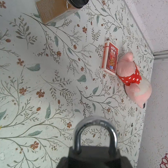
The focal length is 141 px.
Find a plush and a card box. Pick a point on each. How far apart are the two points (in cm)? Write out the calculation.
Plush: at (131, 78), depth ~ 46.1 cm
Card box: at (109, 57), depth ~ 43.8 cm
Offset in the image plane ~ 9.4 cm
Depth offset = 46.1 - 43.8 = 2.3 cm
Total distance = sqrt(offset in the image plane**2 + depth offset**2) = sqrt(9.4**2 + 2.3**2) = 9.7 cm
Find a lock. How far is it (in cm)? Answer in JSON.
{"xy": [93, 121], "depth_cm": 8.1}
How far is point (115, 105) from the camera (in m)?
0.493
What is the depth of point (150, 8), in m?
0.596
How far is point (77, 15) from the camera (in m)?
0.366
